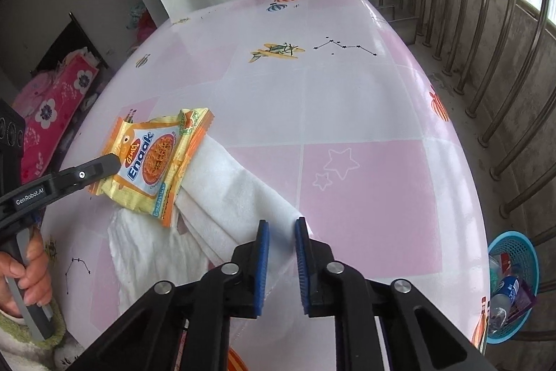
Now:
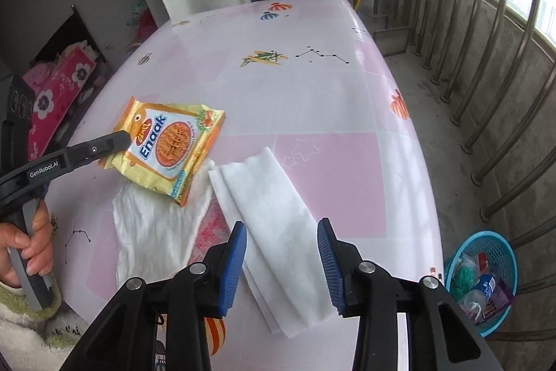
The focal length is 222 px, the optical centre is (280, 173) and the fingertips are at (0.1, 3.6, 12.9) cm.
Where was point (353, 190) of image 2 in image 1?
[402, 216]
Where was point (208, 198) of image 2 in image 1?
[219, 230]
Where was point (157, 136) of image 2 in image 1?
[145, 154]
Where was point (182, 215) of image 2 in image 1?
[187, 250]
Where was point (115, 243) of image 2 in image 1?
[114, 279]
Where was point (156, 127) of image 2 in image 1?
[144, 146]
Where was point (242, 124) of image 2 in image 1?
[261, 133]
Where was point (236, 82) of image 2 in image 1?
[248, 80]
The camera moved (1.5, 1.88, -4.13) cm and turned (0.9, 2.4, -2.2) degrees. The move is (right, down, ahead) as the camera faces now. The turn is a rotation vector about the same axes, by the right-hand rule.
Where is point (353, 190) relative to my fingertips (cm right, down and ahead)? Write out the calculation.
In image 1: (402, 216)
Lens distortion: too large to triangulate
Depth ≈ 17.3 cm
Right of the camera ≈ 6.0 cm
Down from the camera ≈ 1.4 cm
Offset = (right, down, depth) − fingertips = (6.0, 1.4, 17.3) − (0.1, 3.6, 12.9) = (5.9, -2.2, 4.4) cm
Between the fingers? no
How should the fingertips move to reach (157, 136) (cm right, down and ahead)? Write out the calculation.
In image 1: (145, 154)
Lens distortion: too large to triangulate
Depth ≈ 18.6 cm
Right of the camera ≈ -11.6 cm
Down from the camera ≈ -3.5 cm
Offset = (right, down, depth) − fingertips = (-11.6, -3.5, 18.6) − (0.1, 3.6, 12.9) = (-11.7, -7.1, 5.7) cm
Between the fingers? no
